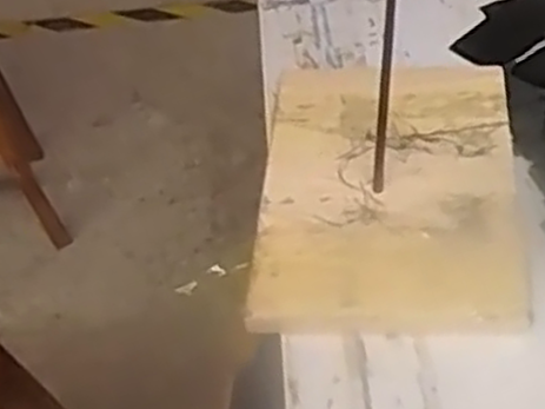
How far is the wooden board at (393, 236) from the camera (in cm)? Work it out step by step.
Endpoints: (252, 252), (527, 252)
Real size: about 20.5 cm
Size in pixels = 527 - 252 = 275 px
Focal length: about 870 px
Distance = focal length * real size / size in pixels = 870 * 20.5 / 275 = 64.9 cm
